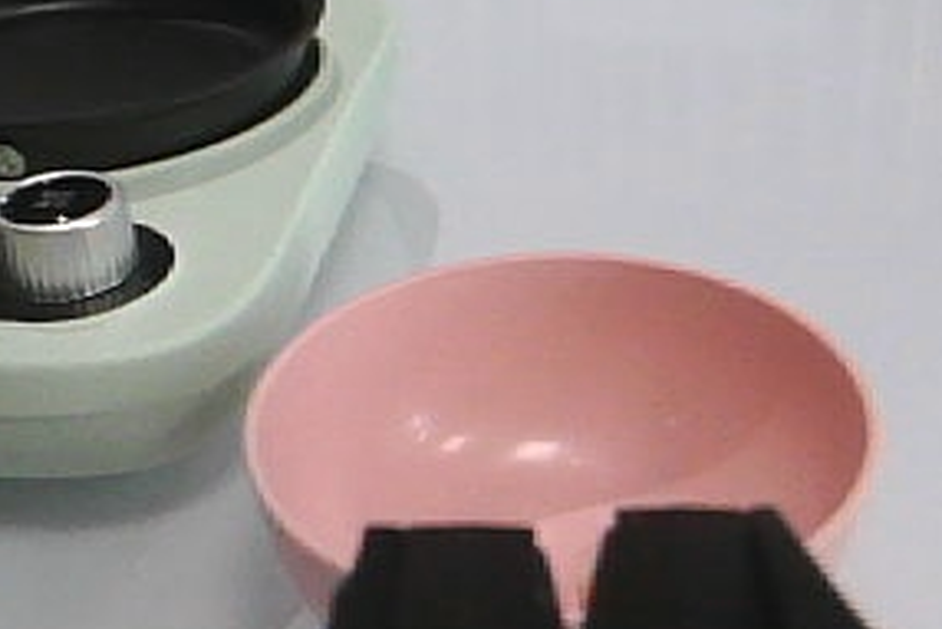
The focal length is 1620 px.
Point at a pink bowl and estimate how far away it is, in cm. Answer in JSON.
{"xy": [548, 393], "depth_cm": 39.8}
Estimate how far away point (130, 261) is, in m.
0.391
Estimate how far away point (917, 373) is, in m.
0.456
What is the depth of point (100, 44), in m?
0.540
